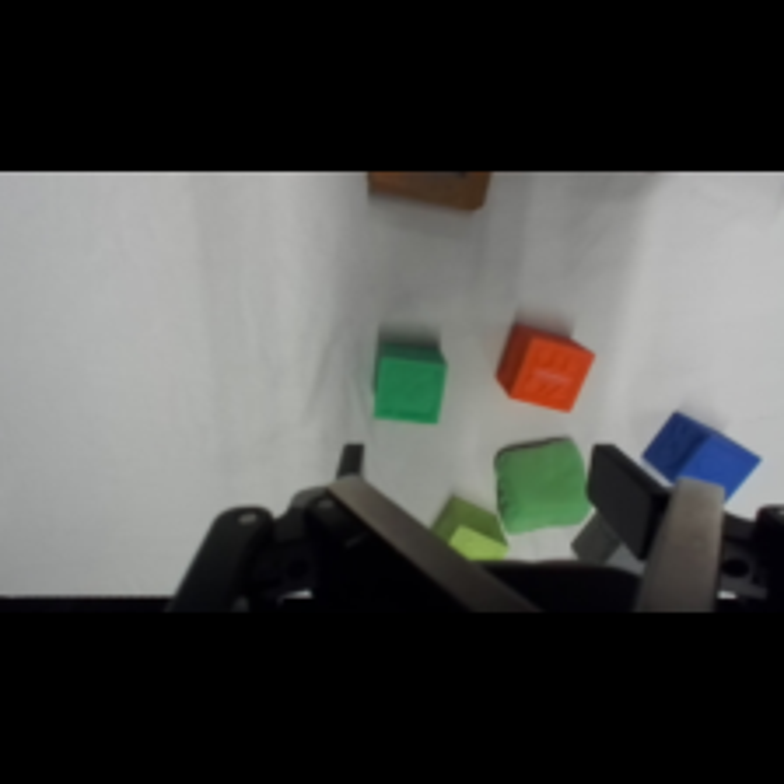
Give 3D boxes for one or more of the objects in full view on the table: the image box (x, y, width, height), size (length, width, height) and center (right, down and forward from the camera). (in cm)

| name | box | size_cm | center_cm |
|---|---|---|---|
| red block | [497, 326, 98, 87] | [6.3, 5.7, 5.3] | [12.8, -2.4, 36.9] |
| green block | [374, 343, 74, 81] | [5.8, 5.7, 5.0] | [1.4, -1.2, 37.5] |
| lime green block | [497, 441, 95, 95] | [8.5, 6.9, 5.0] | [14.2, 8.9, 40.9] |

